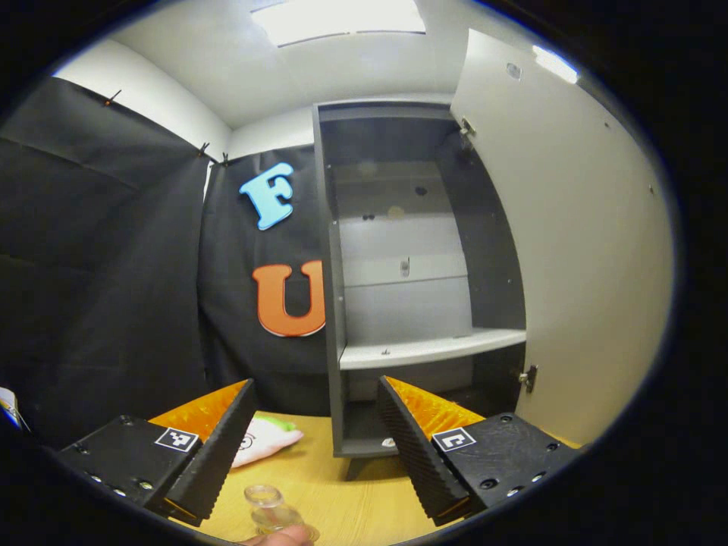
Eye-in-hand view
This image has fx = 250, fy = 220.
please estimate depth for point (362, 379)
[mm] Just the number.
575
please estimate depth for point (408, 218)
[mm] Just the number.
692
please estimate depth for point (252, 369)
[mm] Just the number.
762
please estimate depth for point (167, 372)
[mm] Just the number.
557
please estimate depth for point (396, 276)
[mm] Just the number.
653
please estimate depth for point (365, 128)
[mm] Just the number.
508
